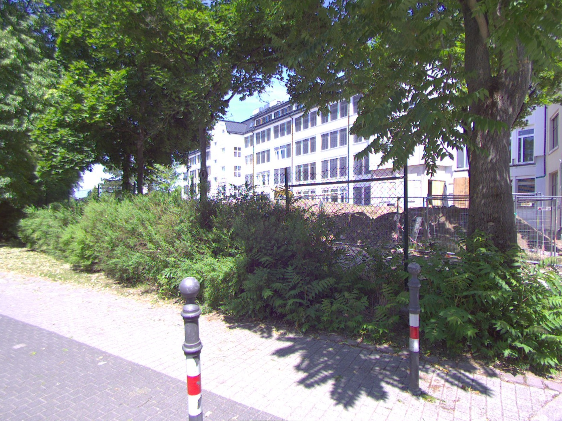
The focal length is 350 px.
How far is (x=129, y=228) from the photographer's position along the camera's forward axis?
6.56m

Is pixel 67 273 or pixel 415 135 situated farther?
pixel 67 273

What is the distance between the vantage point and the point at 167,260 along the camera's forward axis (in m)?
5.55

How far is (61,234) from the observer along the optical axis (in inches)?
299

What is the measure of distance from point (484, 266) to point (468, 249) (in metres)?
0.34

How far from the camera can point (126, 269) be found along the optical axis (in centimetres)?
620

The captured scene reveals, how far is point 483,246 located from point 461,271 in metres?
0.46

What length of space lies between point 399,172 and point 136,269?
485 centimetres

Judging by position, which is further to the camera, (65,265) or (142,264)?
(65,265)

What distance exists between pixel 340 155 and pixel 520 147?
66.9ft

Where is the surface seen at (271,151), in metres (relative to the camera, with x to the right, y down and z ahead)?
(-1.81, -10.46, 64.19)

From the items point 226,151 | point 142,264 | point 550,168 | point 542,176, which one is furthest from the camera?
point 226,151

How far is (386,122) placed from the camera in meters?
4.11

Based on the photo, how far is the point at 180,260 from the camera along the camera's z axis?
5.37 m

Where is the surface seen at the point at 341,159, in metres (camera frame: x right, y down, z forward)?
(8.48, -6.98, 49.57)

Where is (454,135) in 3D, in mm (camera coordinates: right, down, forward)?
(1674, -703, 3449)

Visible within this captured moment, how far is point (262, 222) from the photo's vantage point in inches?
197

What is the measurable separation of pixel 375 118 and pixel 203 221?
3911 mm

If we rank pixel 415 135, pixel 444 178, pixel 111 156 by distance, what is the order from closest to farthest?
pixel 415 135 < pixel 111 156 < pixel 444 178

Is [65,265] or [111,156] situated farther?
[111,156]

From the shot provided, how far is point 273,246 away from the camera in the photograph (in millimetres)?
4954

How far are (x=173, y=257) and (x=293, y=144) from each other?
54873 mm

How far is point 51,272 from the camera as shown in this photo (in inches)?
287
